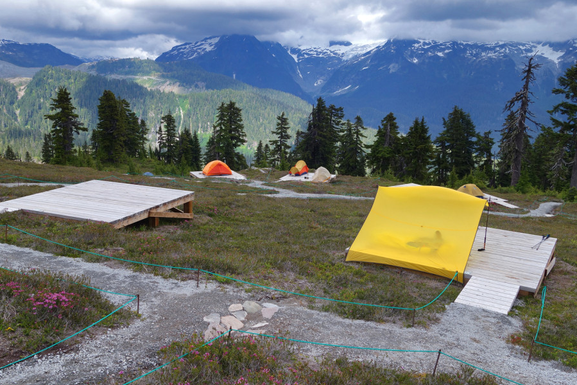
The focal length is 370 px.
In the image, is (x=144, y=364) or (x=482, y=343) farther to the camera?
(x=482, y=343)

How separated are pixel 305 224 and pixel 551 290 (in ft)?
32.9

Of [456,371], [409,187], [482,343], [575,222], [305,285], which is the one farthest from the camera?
[575,222]

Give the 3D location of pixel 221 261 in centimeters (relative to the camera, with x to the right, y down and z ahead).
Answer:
(-192, 198, 1064)

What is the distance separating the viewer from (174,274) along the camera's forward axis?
9605 millimetres

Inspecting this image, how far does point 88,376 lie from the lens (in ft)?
17.6

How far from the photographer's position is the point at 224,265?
34.1 feet

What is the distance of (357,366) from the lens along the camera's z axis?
605 cm

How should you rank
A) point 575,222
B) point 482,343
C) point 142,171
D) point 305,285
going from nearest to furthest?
point 482,343 → point 305,285 → point 575,222 → point 142,171

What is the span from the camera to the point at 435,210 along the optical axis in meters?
12.8

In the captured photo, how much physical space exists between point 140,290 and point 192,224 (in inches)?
300

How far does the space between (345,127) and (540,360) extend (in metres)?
63.6

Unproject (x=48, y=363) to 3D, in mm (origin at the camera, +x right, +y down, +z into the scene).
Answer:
(-3613, 2573, 5583)

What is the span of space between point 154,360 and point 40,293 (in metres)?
2.85

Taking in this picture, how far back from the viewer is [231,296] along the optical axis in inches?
339

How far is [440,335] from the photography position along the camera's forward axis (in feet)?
25.5

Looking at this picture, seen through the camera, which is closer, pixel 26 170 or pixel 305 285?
pixel 305 285

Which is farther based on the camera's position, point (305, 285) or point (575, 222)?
point (575, 222)

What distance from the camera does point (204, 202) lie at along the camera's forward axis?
21.0 meters

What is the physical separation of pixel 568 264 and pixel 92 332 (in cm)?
1633

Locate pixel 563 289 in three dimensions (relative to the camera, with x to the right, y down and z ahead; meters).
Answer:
(8.67, 3.06, 11.65)

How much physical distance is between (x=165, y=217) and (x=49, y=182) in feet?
44.1

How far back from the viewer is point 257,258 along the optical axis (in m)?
11.8
